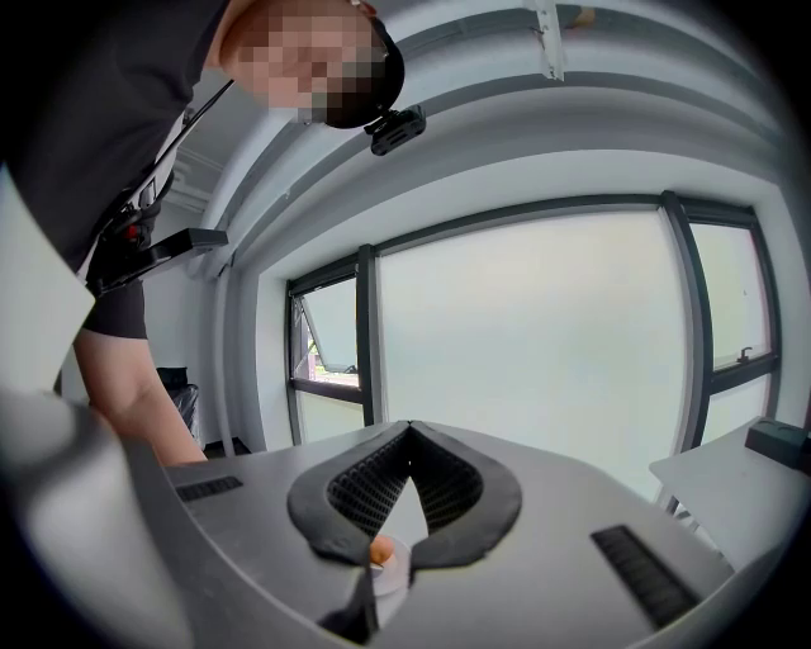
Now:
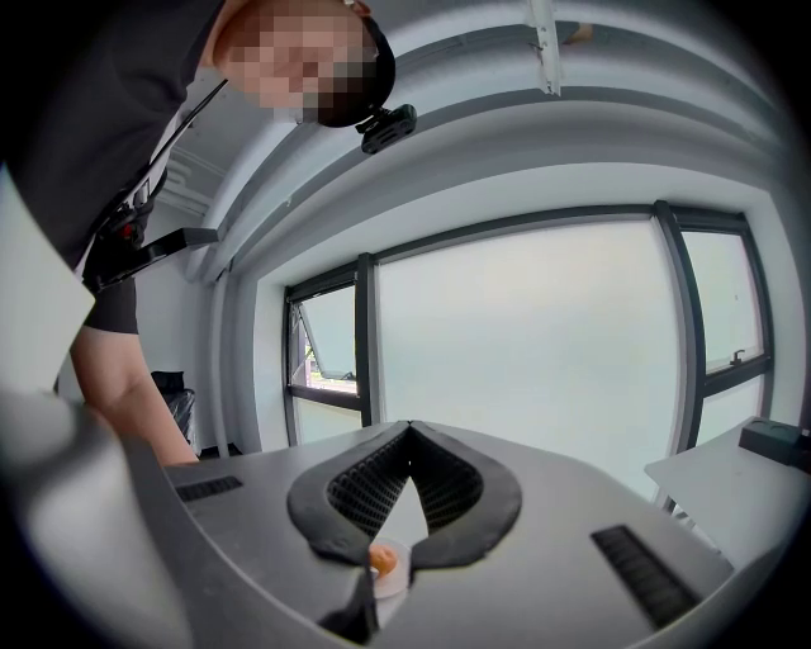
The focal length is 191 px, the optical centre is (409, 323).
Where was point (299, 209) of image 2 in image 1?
[299, 202]
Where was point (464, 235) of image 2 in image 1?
[466, 225]
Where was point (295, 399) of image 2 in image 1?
[299, 393]
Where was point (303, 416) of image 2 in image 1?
[306, 409]
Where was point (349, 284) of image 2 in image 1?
[350, 276]
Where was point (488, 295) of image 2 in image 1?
[491, 287]
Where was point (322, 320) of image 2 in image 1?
[324, 313]
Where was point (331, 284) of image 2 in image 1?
[332, 277]
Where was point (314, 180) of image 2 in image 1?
[313, 172]
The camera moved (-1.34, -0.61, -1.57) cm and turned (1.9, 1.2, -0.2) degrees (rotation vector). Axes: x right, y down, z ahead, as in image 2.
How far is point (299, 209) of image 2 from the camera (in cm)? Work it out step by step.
Match in image 1: (299, 202)
Lens distortion: too large to triangulate
Estimated depth ≈ 93.2 cm
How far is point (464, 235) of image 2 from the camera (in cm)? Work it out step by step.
Match in image 1: (466, 225)
Lens distortion: too large to triangulate
Estimated depth ≈ 86.5 cm
